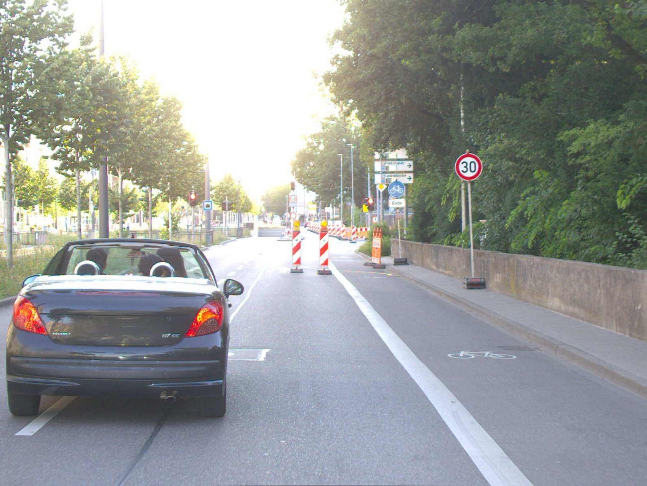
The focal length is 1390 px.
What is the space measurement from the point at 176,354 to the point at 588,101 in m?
16.6

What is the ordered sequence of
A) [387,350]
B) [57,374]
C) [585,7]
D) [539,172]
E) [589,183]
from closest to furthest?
[57,374], [387,350], [589,183], [585,7], [539,172]

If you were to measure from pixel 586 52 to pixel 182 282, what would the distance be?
59.5 ft

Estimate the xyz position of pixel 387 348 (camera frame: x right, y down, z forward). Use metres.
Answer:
(0.79, 1.30, 17.14)

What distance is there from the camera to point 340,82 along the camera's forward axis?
47.6 meters

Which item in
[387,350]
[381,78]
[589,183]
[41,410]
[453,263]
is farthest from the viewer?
[381,78]

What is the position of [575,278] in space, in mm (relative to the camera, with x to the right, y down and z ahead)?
(3856, 545, 21229)

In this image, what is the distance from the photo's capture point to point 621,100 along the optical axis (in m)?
25.3

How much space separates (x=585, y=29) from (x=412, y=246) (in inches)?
1094

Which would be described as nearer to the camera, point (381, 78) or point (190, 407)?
point (190, 407)

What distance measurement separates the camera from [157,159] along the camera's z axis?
50831mm

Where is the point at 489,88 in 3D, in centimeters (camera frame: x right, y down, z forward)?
(431, -396, 3583)

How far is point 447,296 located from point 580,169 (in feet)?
16.7

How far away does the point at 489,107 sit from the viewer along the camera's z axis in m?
35.3

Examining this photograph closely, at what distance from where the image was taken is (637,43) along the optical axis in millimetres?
22925

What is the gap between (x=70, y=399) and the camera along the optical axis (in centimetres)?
969

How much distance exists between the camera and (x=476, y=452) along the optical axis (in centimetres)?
935

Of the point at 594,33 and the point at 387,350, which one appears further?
the point at 594,33

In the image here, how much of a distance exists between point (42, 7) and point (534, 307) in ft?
45.1

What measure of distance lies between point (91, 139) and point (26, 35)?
33.6 feet

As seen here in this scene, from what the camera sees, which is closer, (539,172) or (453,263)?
(539,172)

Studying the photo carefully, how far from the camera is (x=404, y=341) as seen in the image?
18.2m

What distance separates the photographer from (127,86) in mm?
41082
